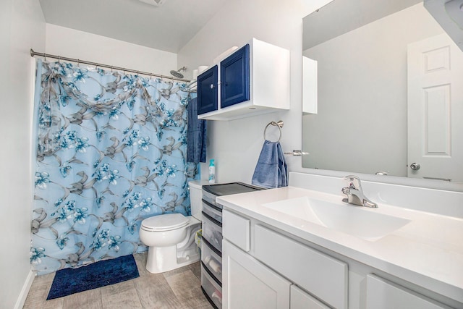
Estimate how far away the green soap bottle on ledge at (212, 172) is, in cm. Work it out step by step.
Opposite edges: (212, 158), (212, 183)
True size: about 25.2 cm
Apparent size = 183 - 158 = 25 px
Focal length: about 220 px
Distance from the camera = focal length * true size / apparent size = 220 * 25.2 / 25 = 221.8 cm
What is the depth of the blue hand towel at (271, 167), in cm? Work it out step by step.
Opposite edges: (267, 139), (267, 188)
True size: about 31.7 cm
Apparent size = 188 - 139 = 49 px
Distance from the camera = focal length * true size / apparent size = 220 * 31.7 / 49 = 142.3 cm
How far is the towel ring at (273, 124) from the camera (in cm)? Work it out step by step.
Opposite edges: (279, 120), (279, 142)
True size: about 14.8 cm
Apparent size = 142 - 120 = 22 px
Distance from the camera = focal length * true size / apparent size = 220 * 14.8 / 22 = 148.0 cm
